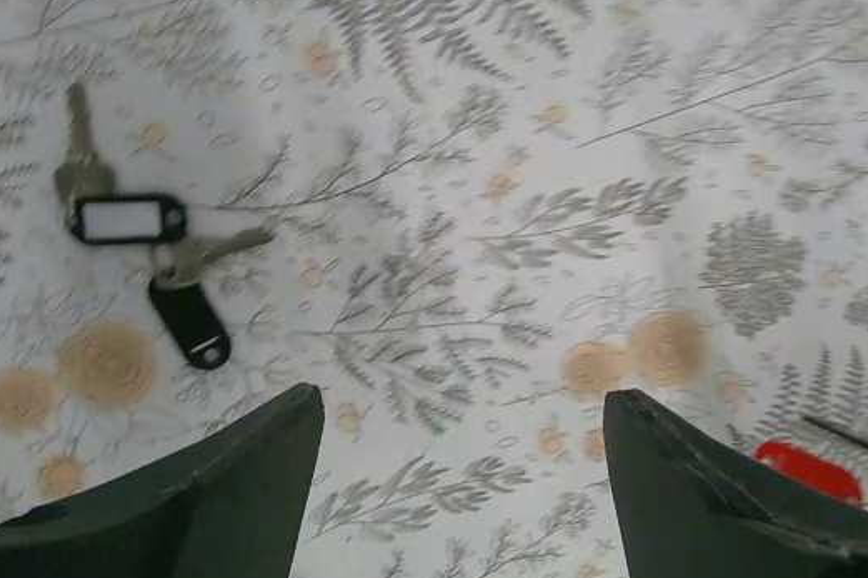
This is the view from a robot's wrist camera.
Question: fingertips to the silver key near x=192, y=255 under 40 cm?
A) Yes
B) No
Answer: A)

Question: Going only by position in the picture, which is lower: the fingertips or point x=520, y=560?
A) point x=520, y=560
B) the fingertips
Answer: A)

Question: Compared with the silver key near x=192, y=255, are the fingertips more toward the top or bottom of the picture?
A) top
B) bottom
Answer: B)

